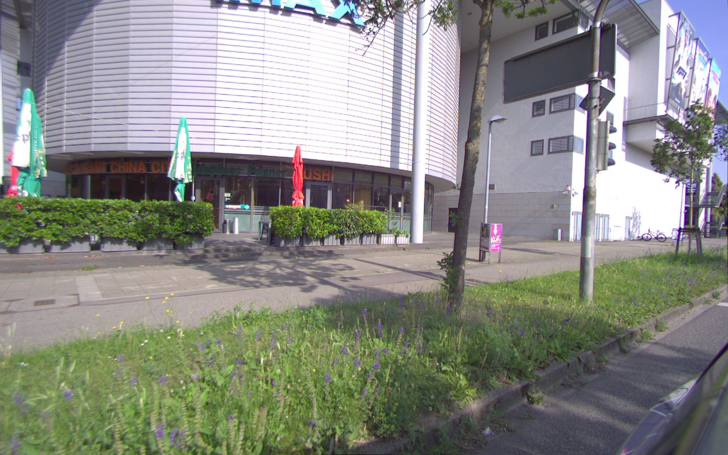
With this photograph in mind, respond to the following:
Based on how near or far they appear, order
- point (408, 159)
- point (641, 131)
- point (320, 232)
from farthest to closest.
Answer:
1. point (641, 131)
2. point (408, 159)
3. point (320, 232)

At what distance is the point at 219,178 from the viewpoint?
17.1 metres

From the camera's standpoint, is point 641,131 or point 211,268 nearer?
point 211,268

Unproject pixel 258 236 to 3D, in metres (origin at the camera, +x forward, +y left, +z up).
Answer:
(14.44, 3.85, -0.47)

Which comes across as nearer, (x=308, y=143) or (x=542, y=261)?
(x=542, y=261)

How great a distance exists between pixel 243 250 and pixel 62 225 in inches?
177

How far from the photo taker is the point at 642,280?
8.06m

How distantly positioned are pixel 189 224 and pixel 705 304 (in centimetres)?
1208

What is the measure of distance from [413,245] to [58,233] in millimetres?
12043

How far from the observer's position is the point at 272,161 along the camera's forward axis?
1748 centimetres

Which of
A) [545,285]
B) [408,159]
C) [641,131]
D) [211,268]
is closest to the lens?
[545,285]

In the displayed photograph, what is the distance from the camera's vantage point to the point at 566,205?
27.1 m

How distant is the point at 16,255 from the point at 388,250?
10.8 metres

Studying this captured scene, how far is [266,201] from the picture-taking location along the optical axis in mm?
17461

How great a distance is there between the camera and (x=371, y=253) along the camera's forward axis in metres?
13.4

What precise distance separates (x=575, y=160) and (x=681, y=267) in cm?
1905

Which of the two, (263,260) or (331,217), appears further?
(331,217)

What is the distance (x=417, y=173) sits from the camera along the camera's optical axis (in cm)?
1702

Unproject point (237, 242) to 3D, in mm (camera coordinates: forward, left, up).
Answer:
(12980, 4203, -651)

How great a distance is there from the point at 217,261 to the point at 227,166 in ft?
26.1

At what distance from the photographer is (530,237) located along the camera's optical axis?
2545cm

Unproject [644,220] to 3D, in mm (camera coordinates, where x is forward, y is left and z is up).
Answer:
(36285, -27494, 204)

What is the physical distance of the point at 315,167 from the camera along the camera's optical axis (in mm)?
18462
